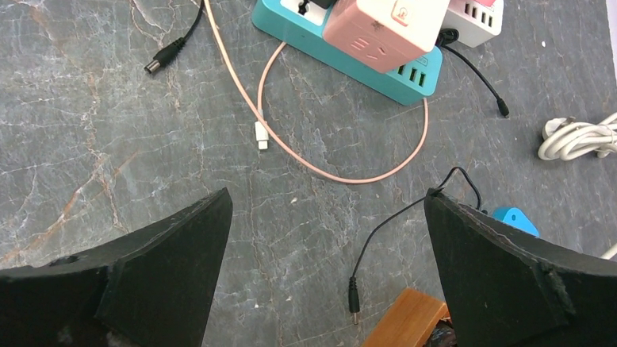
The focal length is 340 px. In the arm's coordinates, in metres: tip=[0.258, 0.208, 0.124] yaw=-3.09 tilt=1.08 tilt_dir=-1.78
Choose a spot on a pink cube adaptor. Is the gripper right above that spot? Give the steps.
Pink cube adaptor: at (389, 14)
Where the gripper would land: (261, 199)
Gap right in the picture ≈ 0.051 m
Gap up in the picture ≈ 0.110 m
Picture right, in the arm's axes = (cos(yaw), sin(yaw)) = (cos(-3.09), sin(-3.09)) = (-0.999, -0.052)
Picture up, in the arm's axes = (-sin(yaw), cos(yaw)) = (0.052, -0.999)
Move = gap right * picture right + gap up * picture up = 0.051 * (-0.999, -0.052) + 0.110 * (0.052, -0.999) = (-0.045, -0.113) m
Target = tip + move = (0.258, 0.208) + (-0.045, -0.113) = (0.213, 0.095) m
Distance to move = sqrt((-0.045)^2 + (-0.113)^2) = 0.122 m
Lined up (within 0.02 m)? 0.122 >= 0.02, so no
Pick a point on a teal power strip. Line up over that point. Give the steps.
Teal power strip: at (346, 61)
Where the gripper would land: (261, 199)
Gap right in the picture ≈ 0.058 m
Gap up in the picture ≈ 0.107 m
Picture right, in the arm's axes = (cos(yaw), sin(yaw)) = (cos(-3.09), sin(-3.09)) = (-0.999, -0.052)
Picture up, in the arm's axes = (-sin(yaw), cos(yaw)) = (0.052, -0.999)
Move = gap right * picture right + gap up * picture up = 0.058 * (-0.999, -0.052) + 0.107 * (0.052, -0.999) = (-0.052, -0.110) m
Target = tip + move = (0.258, 0.208) + (-0.052, -0.110) = (0.206, 0.098) m
Distance to move = sqrt((-0.052)^2 + (-0.110)^2) = 0.122 m
Lined up to begin with (within 0.02 m)? 0.122 >= 0.02, so no
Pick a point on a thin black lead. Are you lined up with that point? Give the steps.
Thin black lead: at (354, 298)
Where the gripper would land: (261, 199)
Gap right in the picture ≈ 0.074 m
Gap up in the picture ≈ -0.078 m
Picture right, in the arm's axes = (cos(yaw), sin(yaw)) = (cos(-3.09), sin(-3.09)) = (-0.999, -0.052)
Picture up, in the arm's axes = (-sin(yaw), cos(yaw)) = (0.052, -0.999)
Move = gap right * picture right + gap up * picture up = 0.074 * (-0.999, -0.052) + (-0.078) * (0.052, -0.999) = (-0.078, 0.074) m
Target = tip + move = (0.258, 0.208) + (-0.078, 0.074) = (0.180, 0.282) m
Distance to move = sqrt((-0.078)^2 + 0.074^2) = 0.108 m
Lined up (within 0.02 m)? 0.108 >= 0.02, so no
